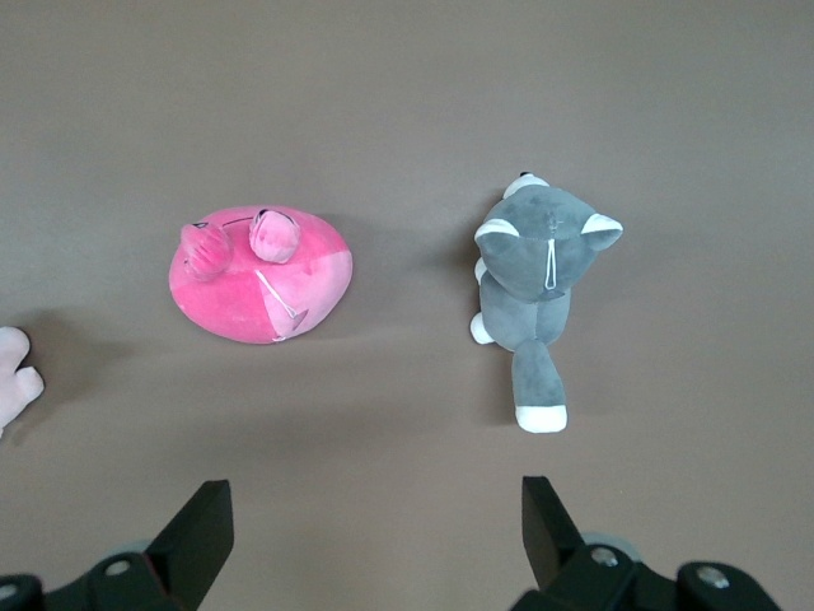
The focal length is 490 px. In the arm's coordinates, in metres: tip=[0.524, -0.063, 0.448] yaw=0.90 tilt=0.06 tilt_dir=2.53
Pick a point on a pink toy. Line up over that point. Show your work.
Pink toy: at (258, 273)
Going straight down, the gripper lands at: (399, 336)
Offset right in the picture ≈ -0.126 m
Offset up in the picture ≈ 0.077 m
Picture right, in the arm's axes = (cos(yaw), sin(yaw)) = (cos(0.90), sin(0.90)) = (0.622, 0.783)
Picture up, in the arm's axes = (-sin(yaw), cos(yaw)) = (-0.783, 0.622)
Move = offset right × picture right + offset up × picture up = -0.126 × (0.622, 0.783) + 0.077 × (-0.783, 0.622) = (-0.139, -0.051) m
Goal = tip + move = (0.524, -0.063) + (-0.139, -0.051) = (0.385, -0.114) m
Length of the move = √((-0.139)² + (-0.051)²) = 0.148 m
Lined up before moving (within 0.02 m)? 0.148 ≥ 0.02, so no
